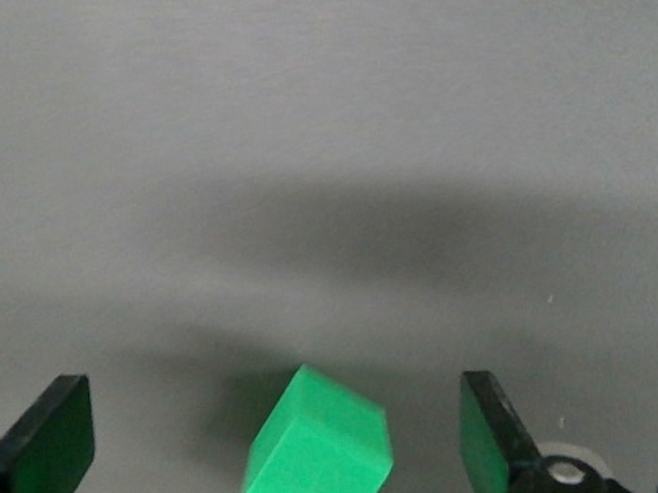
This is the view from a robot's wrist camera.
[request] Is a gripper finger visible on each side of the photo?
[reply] Yes, on both sides.
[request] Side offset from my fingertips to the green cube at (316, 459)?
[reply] 0.010 m to the right
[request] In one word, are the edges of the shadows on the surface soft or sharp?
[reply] Soft
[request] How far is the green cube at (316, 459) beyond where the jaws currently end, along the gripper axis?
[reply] 0.024 m
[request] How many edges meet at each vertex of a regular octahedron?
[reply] Four edges meet at each vertex of a regular octahedron.
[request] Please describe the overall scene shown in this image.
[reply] A bright green block rests on a plain grey surface near the bottom of the view, between two dark gripper fingers with green inner faces. Blurred shadows fall across the surface, which is otherwise largely empty apart from a few tiny pale specks.
